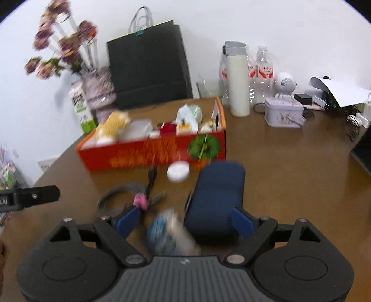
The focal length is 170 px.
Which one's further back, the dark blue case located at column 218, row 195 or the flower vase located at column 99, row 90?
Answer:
the flower vase
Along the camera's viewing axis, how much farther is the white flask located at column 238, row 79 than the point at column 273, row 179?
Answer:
about 16.0 cm
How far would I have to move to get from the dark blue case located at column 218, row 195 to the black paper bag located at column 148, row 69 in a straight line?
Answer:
about 45.1 cm
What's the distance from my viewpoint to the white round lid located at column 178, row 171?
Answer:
about 30.4 cm
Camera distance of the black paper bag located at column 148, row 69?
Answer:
about 47.0 cm
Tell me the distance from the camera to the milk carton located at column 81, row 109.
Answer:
about 58.0 cm
